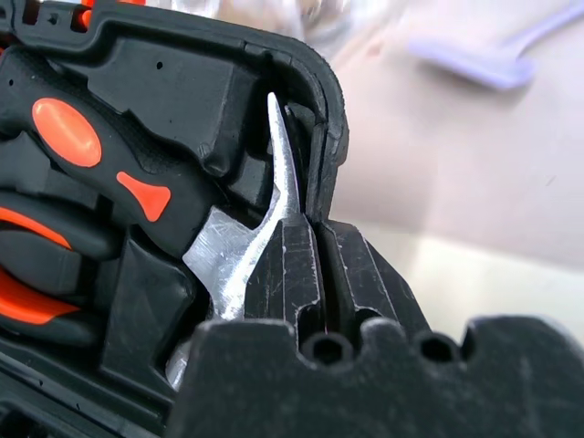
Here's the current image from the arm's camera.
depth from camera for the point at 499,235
approximately 7.3 in

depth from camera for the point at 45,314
approximately 6.2 in

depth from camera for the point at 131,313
approximately 5.8 in

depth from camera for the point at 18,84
approximately 5.4 in

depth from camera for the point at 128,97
approximately 5.4 in

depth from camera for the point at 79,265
approximately 6.1 in

